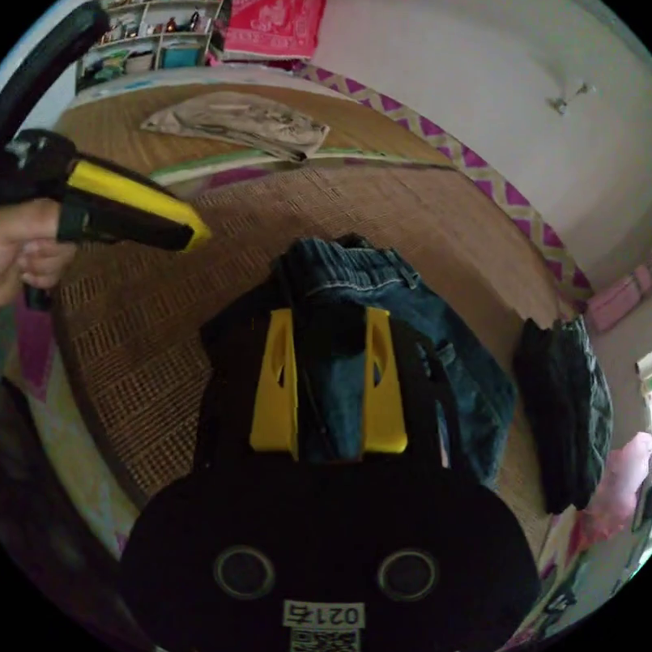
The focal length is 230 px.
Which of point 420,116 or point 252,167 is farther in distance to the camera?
point 420,116

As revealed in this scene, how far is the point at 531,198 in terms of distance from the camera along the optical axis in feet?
3.161

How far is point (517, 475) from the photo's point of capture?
25.6 centimetres

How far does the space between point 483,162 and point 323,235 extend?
152.0 centimetres

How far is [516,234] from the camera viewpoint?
3.099 ft

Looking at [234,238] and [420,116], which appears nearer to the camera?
[234,238]

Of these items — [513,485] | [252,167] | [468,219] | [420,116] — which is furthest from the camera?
[420,116]

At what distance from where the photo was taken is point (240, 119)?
0.387m

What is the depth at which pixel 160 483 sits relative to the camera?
146mm

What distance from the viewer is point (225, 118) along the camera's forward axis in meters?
0.375

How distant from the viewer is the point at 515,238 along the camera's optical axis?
2.913 ft

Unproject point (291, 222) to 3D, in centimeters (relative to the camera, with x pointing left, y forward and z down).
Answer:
(5.3, 33.2, -15.7)

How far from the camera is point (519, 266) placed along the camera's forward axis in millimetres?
691

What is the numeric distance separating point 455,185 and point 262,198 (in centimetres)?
98.1

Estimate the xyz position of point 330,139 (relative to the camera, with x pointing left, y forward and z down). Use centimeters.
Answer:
(-0.7, 57.5, -56.9)

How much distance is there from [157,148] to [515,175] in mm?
1762

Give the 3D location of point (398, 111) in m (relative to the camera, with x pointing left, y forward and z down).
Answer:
(-0.505, 1.163, -1.519)

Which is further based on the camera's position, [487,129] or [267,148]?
[487,129]

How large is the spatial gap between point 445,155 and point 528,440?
1.646m

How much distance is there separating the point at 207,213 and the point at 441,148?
1.647 metres

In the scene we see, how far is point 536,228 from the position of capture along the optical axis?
3.388 feet

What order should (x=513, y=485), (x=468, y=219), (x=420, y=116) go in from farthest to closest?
(x=420, y=116) > (x=468, y=219) > (x=513, y=485)

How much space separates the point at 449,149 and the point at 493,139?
31.8cm
